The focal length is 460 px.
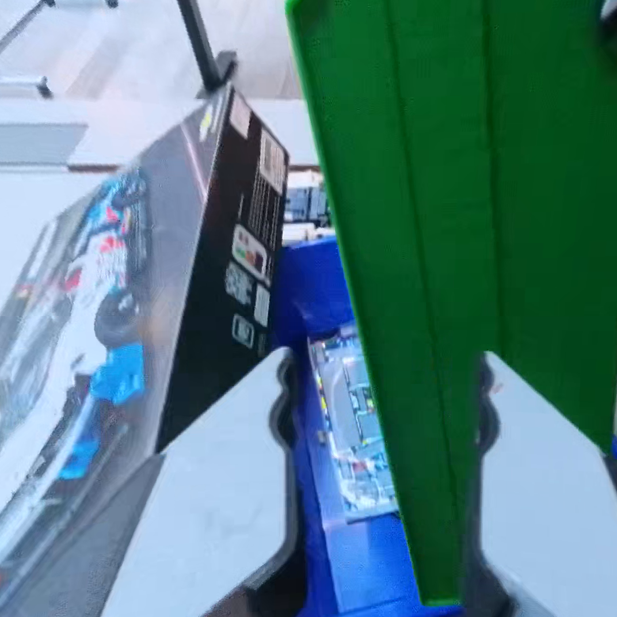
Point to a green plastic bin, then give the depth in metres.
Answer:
(480, 145), 0.147 metres

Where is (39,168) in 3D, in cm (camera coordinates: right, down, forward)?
(-34.5, -17.0, 73.3)

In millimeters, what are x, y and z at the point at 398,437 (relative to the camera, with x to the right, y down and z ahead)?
(40, 57, 195)

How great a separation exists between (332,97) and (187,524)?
12.0cm

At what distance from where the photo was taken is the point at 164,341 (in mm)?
263

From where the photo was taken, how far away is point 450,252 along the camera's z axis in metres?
0.16

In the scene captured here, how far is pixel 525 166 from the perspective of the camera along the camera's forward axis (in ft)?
0.49

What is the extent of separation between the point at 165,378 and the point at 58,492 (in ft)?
0.25

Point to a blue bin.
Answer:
[372, 598]

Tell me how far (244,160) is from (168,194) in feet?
0.19

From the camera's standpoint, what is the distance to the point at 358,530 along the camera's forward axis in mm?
333

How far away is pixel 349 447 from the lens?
1.240 feet

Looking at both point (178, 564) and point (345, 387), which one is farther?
point (345, 387)

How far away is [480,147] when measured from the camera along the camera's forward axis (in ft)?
0.48

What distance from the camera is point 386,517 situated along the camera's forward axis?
0.34 metres

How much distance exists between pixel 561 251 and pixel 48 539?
254mm

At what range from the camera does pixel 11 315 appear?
43.9 cm
